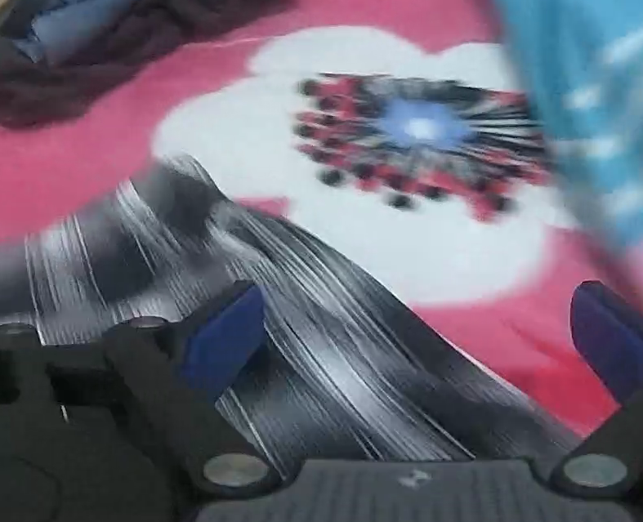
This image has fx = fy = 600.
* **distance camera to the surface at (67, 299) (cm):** 21.3
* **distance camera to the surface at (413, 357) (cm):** 17.7
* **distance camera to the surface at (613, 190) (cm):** 21.7
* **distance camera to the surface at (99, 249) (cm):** 22.8
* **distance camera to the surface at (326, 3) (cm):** 40.2
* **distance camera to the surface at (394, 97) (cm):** 32.0
